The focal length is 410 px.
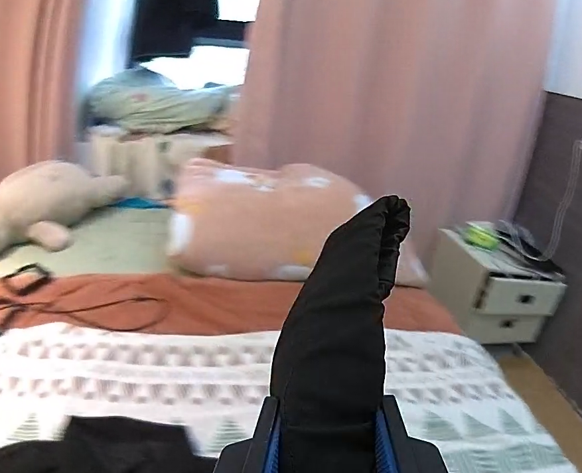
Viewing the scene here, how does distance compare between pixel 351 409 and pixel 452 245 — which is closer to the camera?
pixel 351 409

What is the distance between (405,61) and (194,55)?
1165 mm

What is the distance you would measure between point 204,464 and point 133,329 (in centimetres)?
35.9

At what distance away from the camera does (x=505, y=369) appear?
144.1 cm

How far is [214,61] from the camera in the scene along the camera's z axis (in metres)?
2.125

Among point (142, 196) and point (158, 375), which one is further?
point (142, 196)

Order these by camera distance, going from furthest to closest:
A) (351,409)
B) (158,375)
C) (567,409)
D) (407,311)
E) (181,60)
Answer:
(181,60), (567,409), (407,311), (158,375), (351,409)

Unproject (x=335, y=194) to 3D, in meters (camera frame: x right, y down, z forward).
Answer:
(0.116, -0.114, 1.078)

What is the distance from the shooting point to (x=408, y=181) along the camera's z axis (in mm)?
1583

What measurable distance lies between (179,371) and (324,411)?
0.627m

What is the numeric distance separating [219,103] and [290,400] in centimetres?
172.1

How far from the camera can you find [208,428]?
1.868ft

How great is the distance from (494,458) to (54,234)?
3.868 ft

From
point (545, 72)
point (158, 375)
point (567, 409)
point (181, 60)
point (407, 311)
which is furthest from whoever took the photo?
point (181, 60)

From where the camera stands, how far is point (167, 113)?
154.2 centimetres

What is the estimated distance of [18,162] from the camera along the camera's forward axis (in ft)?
4.181

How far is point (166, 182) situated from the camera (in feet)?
4.877

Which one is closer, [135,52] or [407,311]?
[407,311]

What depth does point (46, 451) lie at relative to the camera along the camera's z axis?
17.58 inches

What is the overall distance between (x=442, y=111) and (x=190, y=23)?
3.762ft

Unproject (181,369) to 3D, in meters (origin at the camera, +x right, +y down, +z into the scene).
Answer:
(-0.197, 0.228, 0.674)

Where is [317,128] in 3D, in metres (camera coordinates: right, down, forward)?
(0.092, -0.400, 1.468)

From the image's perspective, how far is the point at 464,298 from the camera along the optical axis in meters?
1.431
